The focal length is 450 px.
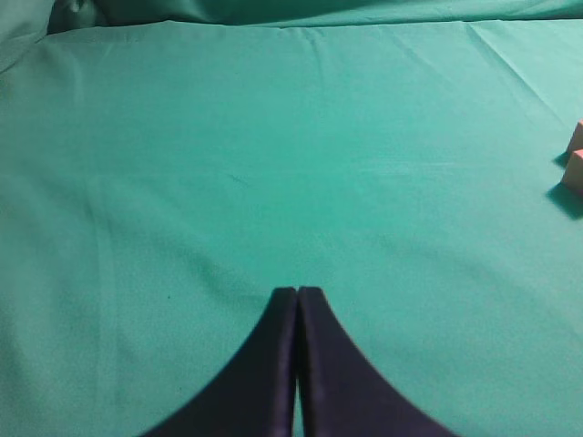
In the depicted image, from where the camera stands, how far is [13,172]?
399 mm

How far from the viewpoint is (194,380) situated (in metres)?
0.251

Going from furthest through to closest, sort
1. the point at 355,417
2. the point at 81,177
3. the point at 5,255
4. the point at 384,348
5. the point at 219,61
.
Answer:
the point at 219,61, the point at 81,177, the point at 5,255, the point at 384,348, the point at 355,417

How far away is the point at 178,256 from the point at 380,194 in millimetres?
163

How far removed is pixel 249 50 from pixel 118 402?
1.461 ft

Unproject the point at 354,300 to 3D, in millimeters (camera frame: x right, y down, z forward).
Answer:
(40, 61, 283)

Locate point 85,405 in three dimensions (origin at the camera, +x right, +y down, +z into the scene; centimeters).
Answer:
(-11.1, 10.9, 24.4)

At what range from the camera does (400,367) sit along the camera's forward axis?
0.816ft

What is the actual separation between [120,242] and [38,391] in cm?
11.2

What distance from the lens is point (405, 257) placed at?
0.309 m

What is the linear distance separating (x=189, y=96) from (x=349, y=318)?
1.064 feet

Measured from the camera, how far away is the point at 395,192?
1.181ft

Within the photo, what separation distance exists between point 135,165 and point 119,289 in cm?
14.0

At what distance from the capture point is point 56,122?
1.506 feet

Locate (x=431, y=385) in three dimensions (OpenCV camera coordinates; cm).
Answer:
(7.4, 9.7, 24.1)

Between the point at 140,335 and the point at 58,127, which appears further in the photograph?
the point at 58,127

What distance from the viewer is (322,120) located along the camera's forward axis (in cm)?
44.5

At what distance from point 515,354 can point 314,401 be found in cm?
22.5

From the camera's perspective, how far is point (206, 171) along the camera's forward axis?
0.393 m

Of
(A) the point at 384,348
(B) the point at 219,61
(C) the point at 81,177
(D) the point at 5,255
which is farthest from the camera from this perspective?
(B) the point at 219,61

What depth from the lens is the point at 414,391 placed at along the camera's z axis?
0.239 metres

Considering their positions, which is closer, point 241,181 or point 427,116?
point 241,181

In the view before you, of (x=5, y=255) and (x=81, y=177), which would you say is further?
(x=81, y=177)
